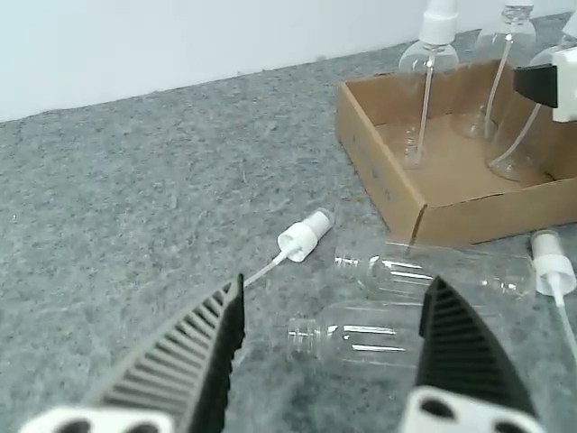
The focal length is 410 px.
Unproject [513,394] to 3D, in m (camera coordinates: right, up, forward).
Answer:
(0.043, -0.034, 0.078)

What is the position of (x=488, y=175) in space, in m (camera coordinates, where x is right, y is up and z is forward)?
(0.164, 0.036, 0.333)

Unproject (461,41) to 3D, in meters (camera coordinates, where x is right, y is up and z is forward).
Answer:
(0.212, 0.217, 0.497)

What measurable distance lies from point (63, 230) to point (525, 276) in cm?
31.0

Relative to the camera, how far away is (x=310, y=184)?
0.317 metres

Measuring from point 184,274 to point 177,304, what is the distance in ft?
0.071

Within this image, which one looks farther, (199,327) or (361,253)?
(361,253)

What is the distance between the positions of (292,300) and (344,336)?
3.7 centimetres

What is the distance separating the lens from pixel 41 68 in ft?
1.283

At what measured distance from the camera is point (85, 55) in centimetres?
39.6

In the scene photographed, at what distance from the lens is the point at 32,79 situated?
0.396 metres

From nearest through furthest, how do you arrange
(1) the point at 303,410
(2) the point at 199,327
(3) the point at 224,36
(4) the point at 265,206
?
(2) the point at 199,327 → (1) the point at 303,410 → (4) the point at 265,206 → (3) the point at 224,36

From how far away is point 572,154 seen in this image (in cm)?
29.6

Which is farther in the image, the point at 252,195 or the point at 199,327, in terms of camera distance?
the point at 252,195

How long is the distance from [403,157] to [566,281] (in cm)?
15.3

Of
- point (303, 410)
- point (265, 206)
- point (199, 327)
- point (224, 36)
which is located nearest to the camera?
point (199, 327)

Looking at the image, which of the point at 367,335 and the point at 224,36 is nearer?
the point at 367,335

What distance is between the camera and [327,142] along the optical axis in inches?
13.85

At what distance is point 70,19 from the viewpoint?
372mm

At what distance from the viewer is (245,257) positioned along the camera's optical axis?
26.6cm

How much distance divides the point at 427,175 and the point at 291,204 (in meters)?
0.120

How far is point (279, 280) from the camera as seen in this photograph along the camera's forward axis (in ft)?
0.830

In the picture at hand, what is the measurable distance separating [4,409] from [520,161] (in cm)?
38.3
